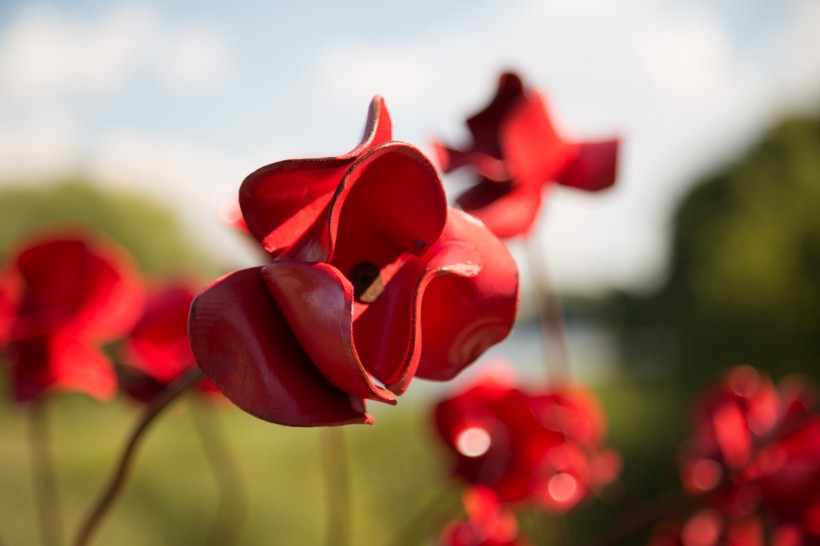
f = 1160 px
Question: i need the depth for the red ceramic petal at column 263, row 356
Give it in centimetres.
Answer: 36.0

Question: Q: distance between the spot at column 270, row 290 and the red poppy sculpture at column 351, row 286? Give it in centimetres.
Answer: 3.1

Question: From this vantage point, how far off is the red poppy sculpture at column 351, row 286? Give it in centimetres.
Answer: 35.6

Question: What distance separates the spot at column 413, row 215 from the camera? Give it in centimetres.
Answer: 38.0

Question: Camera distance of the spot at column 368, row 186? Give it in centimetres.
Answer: 37.5

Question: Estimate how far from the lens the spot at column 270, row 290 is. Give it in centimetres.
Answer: 37.2

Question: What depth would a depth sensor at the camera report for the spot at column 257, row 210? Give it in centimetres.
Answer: 36.7

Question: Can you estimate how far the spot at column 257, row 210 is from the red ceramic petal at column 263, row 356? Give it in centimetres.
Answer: 4.6

